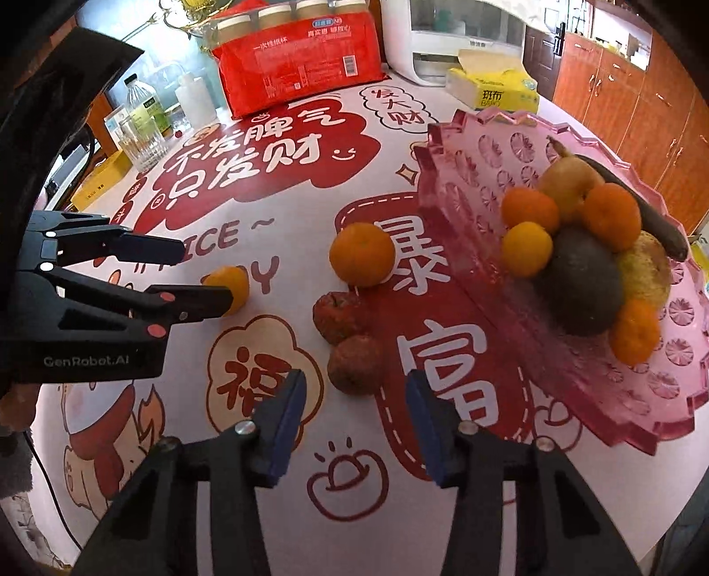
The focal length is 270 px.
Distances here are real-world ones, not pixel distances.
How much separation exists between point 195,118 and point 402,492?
0.623 meters

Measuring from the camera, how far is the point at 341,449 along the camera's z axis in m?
0.130

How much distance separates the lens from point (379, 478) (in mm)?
120

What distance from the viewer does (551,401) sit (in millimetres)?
125

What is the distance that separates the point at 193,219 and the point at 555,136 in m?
0.367

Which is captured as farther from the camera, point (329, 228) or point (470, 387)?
point (329, 228)

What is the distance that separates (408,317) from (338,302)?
0.153ft

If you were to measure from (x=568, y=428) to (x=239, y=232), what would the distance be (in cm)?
28.5

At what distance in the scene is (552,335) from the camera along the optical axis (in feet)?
0.412

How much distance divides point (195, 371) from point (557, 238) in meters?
0.252

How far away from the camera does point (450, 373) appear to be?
0.142 meters

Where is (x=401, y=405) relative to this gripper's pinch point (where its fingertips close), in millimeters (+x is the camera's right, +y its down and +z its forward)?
(24, 18, 8)

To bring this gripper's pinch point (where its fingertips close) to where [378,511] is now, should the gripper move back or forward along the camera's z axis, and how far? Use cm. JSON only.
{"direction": "back", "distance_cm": 1.8}

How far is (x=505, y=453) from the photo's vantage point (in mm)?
64

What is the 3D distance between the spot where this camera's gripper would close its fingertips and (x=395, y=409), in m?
0.029

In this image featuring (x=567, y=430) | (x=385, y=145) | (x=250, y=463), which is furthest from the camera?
(x=385, y=145)

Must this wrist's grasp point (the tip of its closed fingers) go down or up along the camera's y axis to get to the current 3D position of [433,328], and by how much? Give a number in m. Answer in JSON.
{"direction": "up", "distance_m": 0.023}

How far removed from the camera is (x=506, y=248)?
0.138m

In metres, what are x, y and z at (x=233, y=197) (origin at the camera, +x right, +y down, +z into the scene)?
(-0.123, -0.108, 0.238)

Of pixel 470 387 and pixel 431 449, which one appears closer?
pixel 431 449

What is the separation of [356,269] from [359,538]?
0.152 m

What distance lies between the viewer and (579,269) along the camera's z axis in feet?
0.359

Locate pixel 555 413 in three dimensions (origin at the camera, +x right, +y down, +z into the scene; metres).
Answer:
(0.121, 0.066, 0.120)

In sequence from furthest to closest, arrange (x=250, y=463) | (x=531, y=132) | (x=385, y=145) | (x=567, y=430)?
(x=385, y=145)
(x=531, y=132)
(x=567, y=430)
(x=250, y=463)

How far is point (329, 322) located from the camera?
139 mm

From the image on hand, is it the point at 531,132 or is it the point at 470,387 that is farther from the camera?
the point at 531,132

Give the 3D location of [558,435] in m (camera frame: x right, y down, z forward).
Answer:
(0.122, 0.078, 0.114)
